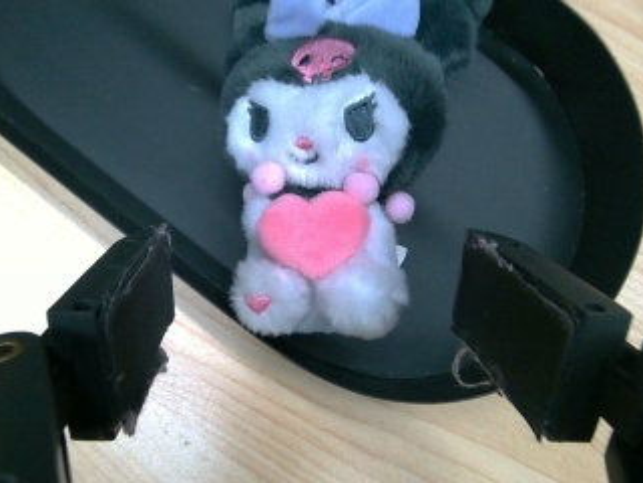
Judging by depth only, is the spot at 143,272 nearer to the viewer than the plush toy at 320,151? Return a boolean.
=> True
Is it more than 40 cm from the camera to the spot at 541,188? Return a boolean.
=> False
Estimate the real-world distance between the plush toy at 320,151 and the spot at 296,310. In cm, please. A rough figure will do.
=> 5
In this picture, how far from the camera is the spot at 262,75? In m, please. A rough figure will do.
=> 0.13
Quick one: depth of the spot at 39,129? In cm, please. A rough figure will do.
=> 17
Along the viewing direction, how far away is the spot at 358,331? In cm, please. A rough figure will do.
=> 12
